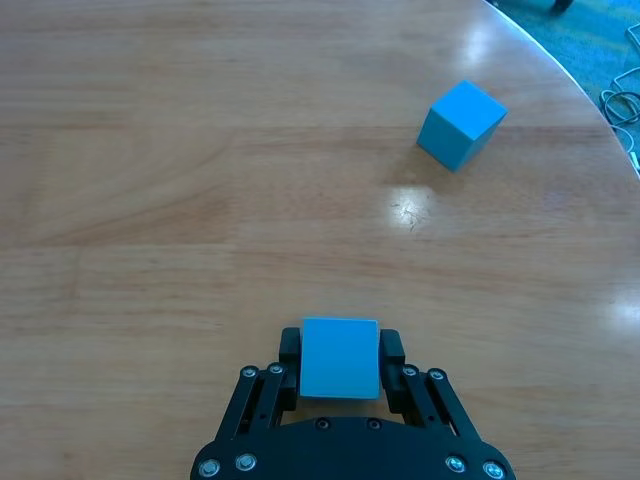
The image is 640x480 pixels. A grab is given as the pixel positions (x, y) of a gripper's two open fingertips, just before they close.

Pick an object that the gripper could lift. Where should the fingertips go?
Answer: [[416, 117], [490, 162]]

